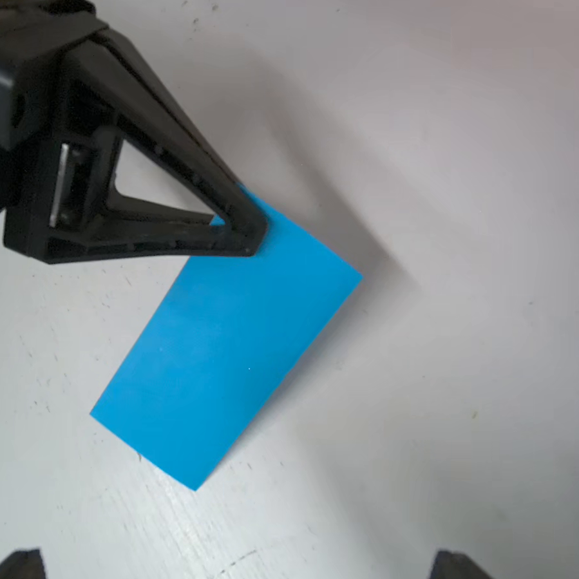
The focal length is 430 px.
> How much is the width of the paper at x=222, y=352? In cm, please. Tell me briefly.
From the image, the width of the paper at x=222, y=352 is estimated at 5.9 cm.
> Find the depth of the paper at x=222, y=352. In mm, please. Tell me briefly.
From the viewpoint of this photo, the paper at x=222, y=352 is 181 mm away.
